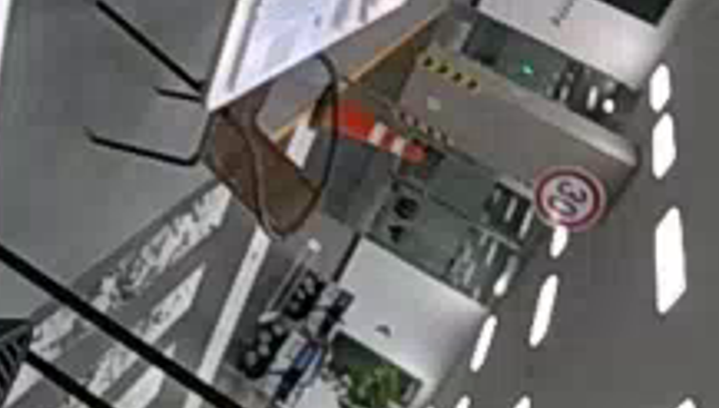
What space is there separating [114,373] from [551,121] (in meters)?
5.601

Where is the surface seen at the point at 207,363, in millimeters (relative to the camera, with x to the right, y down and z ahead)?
(-1315, 1355, 6145)

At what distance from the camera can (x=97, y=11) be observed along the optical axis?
196.3 centimetres

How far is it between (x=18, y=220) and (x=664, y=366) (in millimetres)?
3885

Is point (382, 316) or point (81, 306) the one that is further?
point (382, 316)

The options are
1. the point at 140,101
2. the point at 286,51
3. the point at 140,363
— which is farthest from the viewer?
the point at 140,363

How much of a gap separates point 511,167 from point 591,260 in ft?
4.297

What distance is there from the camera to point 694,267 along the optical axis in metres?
5.003

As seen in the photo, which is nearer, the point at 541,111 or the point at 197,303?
the point at 197,303

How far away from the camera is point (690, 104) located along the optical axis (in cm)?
710.8

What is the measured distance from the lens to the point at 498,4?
30.030 feet

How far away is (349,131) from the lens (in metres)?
5.027

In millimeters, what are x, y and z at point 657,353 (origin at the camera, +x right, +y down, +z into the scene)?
(1853, 925, 4798)

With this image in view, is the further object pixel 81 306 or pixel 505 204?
pixel 505 204

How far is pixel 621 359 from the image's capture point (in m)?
5.365

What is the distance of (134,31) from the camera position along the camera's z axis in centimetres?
190.4

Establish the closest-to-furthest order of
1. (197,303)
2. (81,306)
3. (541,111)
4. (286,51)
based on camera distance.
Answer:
(286,51), (81,306), (197,303), (541,111)

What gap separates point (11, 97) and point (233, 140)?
0.654 metres

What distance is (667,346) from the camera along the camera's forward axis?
4.714 m

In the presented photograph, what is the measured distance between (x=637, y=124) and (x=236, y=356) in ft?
17.702

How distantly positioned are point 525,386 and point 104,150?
5.755 m

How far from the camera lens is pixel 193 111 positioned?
3.024 metres

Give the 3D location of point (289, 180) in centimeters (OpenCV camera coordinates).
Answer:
(-23.3, -7.9, 235.0)
